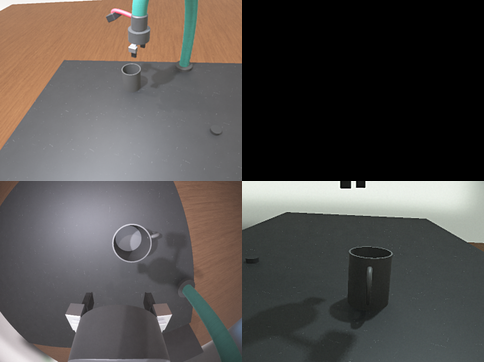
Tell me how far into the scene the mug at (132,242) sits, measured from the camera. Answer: Roughly 333 mm from the viewpoint.
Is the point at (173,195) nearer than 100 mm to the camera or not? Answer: no
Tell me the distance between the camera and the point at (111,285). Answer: 399 mm from the camera.
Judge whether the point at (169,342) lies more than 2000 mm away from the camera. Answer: no
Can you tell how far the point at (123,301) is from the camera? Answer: 431 mm.
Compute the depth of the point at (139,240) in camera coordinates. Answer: Depth: 330 mm.
